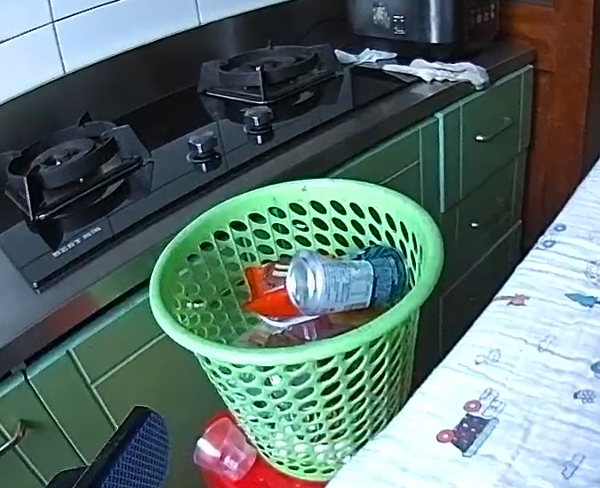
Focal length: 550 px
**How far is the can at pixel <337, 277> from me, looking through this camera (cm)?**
49.8 cm

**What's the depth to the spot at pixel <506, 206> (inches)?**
49.3 in

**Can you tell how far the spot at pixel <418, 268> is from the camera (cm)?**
51.9 cm

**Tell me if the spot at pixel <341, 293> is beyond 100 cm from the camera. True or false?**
false

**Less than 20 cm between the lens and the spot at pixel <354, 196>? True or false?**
false

